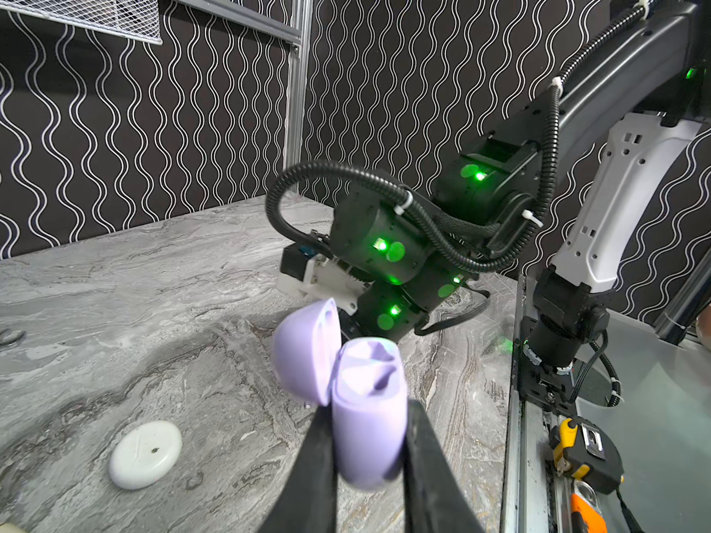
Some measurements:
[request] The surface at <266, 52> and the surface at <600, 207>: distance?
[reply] ~80.1cm
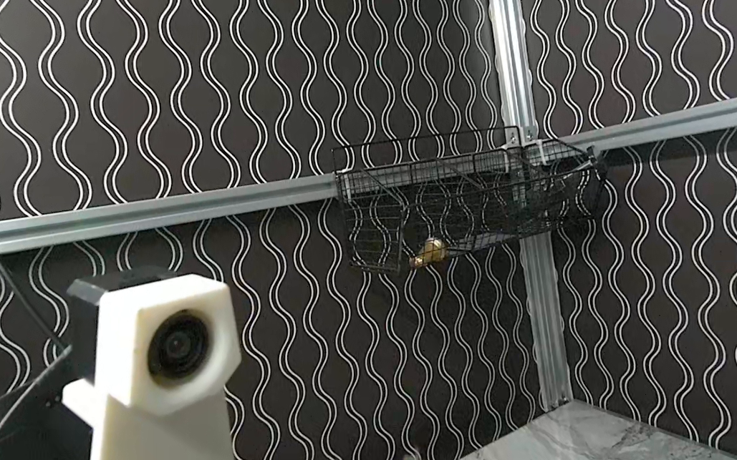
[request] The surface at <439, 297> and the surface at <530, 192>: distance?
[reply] ~21.6cm
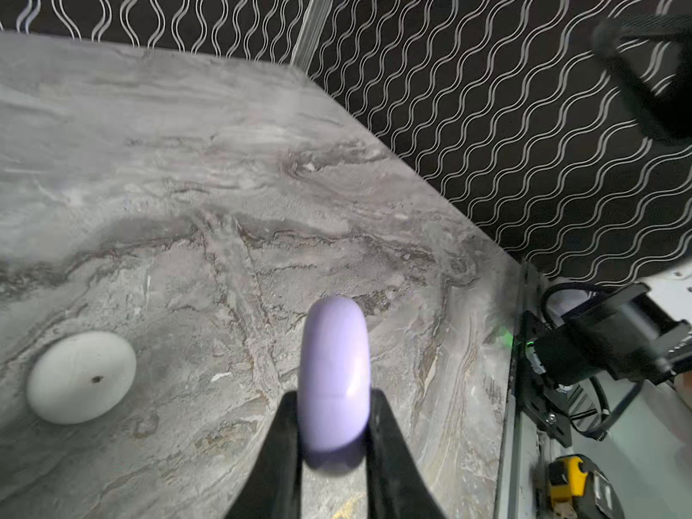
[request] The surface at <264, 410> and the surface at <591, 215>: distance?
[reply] ~66.7cm
